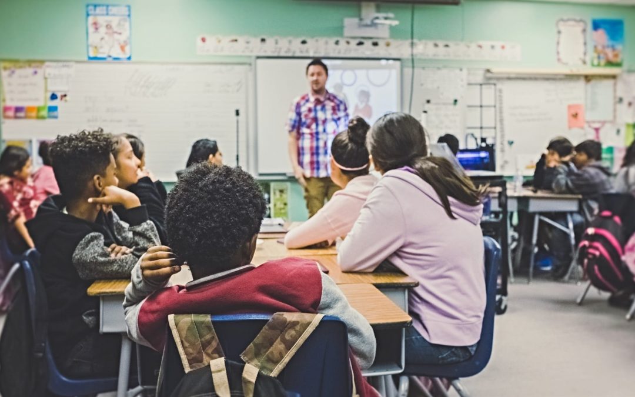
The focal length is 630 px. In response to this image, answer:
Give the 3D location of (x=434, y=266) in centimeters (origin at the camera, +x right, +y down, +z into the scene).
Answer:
(37, 22, 199)

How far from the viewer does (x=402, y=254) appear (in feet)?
6.72

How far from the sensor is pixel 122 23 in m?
5.83

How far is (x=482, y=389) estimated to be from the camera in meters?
2.92

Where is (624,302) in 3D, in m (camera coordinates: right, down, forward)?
(2.23, 0.75, 4.58)

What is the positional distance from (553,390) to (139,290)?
89.5 inches

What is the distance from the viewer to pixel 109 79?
229 inches

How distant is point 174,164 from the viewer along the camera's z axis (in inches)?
234

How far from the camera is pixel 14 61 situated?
5.73 metres

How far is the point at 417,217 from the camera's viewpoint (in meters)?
2.00

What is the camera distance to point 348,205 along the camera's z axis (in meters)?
2.46

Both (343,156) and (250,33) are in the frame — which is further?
(250,33)

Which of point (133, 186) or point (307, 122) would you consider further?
point (307, 122)

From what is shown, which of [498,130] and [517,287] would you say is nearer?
[517,287]

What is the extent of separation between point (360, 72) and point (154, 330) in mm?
5272

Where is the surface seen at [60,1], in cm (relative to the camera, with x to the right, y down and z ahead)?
(-237, -182, 580)

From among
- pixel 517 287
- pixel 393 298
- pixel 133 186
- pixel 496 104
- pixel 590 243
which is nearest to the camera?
pixel 393 298

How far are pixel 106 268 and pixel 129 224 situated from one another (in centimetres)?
25

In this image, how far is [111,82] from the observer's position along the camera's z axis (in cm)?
582

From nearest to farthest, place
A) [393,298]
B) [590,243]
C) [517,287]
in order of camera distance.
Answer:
[393,298] → [590,243] → [517,287]

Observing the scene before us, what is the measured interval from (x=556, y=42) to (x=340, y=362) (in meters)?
6.40

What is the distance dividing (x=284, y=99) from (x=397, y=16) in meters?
1.45

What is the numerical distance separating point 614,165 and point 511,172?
1.22m
